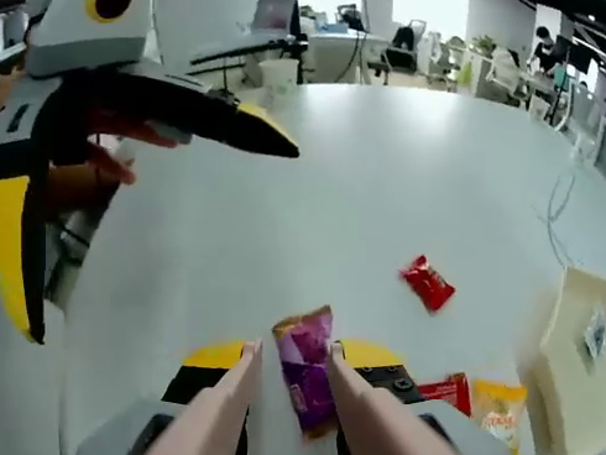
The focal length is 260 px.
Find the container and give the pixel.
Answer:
(570,341)

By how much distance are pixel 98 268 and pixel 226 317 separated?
0.503ft

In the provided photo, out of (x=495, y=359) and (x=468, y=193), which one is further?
(x=468, y=193)

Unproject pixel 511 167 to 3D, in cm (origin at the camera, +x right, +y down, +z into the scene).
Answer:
(35.3, -9.7, 33.0)

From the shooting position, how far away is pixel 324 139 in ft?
1.171

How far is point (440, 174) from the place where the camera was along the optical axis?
0.992 ft

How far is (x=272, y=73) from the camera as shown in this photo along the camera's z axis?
415mm

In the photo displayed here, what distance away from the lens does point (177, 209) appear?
0.260 m

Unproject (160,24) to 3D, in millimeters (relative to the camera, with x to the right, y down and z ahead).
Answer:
(-1982, -2860, 2426)

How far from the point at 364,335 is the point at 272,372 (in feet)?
0.223

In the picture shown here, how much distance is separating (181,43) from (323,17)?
221.0 cm

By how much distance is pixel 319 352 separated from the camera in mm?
145

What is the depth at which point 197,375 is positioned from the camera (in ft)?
0.242

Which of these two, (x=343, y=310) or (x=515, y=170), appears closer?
(x=343, y=310)

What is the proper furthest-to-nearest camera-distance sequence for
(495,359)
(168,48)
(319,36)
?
(168,48) → (319,36) → (495,359)

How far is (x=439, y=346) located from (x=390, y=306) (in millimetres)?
52

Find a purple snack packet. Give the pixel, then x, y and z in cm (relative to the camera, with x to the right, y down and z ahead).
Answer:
(307, 380), at (0.3, 9.0, 13.5)

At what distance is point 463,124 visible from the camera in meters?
0.429

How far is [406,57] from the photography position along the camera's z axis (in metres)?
1.756
